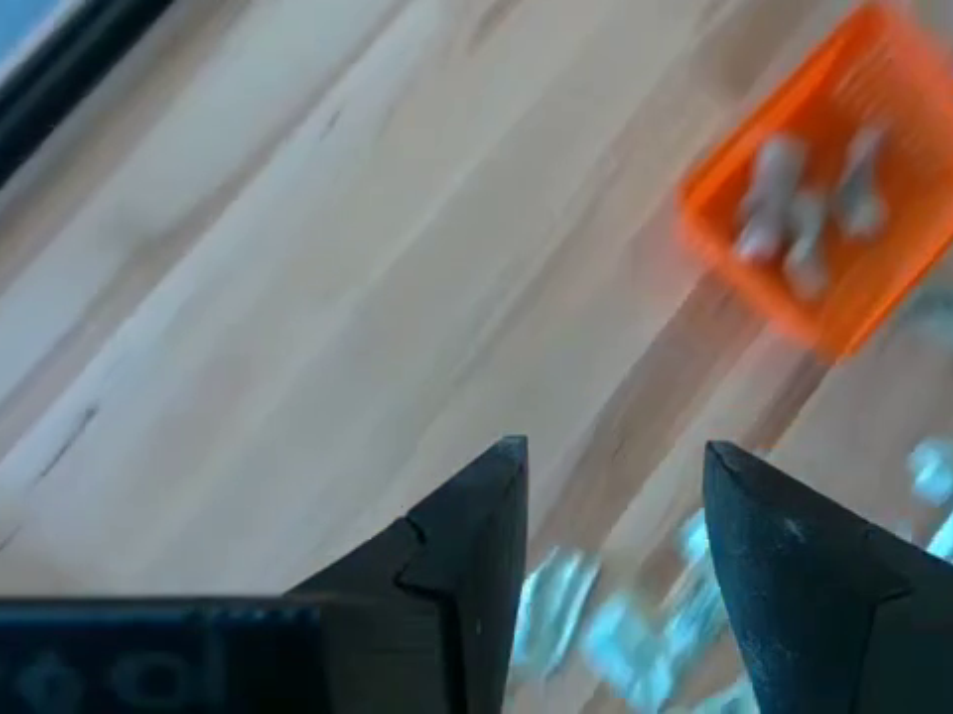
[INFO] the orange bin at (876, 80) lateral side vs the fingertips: right
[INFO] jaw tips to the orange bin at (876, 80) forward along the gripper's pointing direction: 28.2 centimetres
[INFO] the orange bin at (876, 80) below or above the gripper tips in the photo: above
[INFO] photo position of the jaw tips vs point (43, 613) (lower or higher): higher
